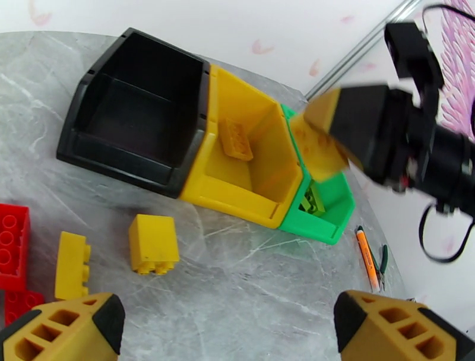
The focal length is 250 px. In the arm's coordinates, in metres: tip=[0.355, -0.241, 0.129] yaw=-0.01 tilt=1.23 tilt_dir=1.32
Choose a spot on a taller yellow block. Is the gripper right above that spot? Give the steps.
Taller yellow block: pixel (153, 244)
Going straight down, the gripper lands at: (148, 326)
Gap right in the picture ≈ -0.012 m
Gap up in the picture ≈ 0.062 m
Picture right, in the arm's axes = (cos(yaw), sin(yaw)) = (cos(-0.01), sin(-0.01)) = (1.000, -0.010)
Picture up, in the arm's axes = (-sin(yaw), cos(yaw)) = (0.010, 1.000)
Move = gap right · picture right + gap up · picture up = -0.012 · (1.000, -0.010) + 0.062 · (0.010, 1.000) = (-0.011, 0.062) m
New position = tip + move = (0.355, -0.241) + (-0.011, 0.062) = (0.344, -0.179) m
Distance to move = √((-0.011)² + 0.062²) = 0.063 m
Lined up (within 0.02 m)? 0.063 ≥ 0.02, so no
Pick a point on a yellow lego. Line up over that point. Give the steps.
Yellow lego: pixel (318, 148)
Going straight down, the gripper lands at: (148, 326)
Gap right in the picture ≈ 0.058 m
Gap up in the picture ≈ 0.107 m
Picture right, in the arm's axes = (cos(yaw), sin(yaw)) = (cos(-0.01), sin(-0.01)) = (1.000, -0.010)
Picture up, in the arm's axes = (-sin(yaw), cos(yaw)) = (0.010, 1.000)
Move = gap right · picture right + gap up · picture up = 0.058 · (1.000, -0.010) + 0.107 · (0.010, 1.000) = (0.059, 0.106) m
New position = tip + move = (0.355, -0.241) + (0.059, 0.106) = (0.414, -0.135) m
Distance to move = √(0.059² + 0.106²) = 0.121 m
Lined up before the move (within 0.02 m)? 0.121 ≥ 0.02, so no
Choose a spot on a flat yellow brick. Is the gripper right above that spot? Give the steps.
Flat yellow brick: pixel (72, 264)
Going straight down, the gripper lands at: (148, 326)
Gap right in the picture ≈ -0.068 m
Gap up in the picture ≈ 0.026 m
Picture right, in the arm's axes = (cos(yaw), sin(yaw)) = (cos(-0.01), sin(-0.01)) = (1.000, -0.010)
Picture up, in the arm's axes = (-sin(yaw), cos(yaw)) = (0.010, 1.000)
Move = gap right · picture right + gap up · picture up = -0.068 · (1.000, -0.010) + 0.026 · (0.010, 1.000) = (-0.068, 0.027) m
New position = tip + move = (0.355, -0.241) + (-0.068, 0.027) = (0.287, -0.214) m
Distance to move = √((-0.068)² + 0.027²) = 0.073 m
Lined up (within 0.02 m)? 0.073 ≥ 0.02, so no
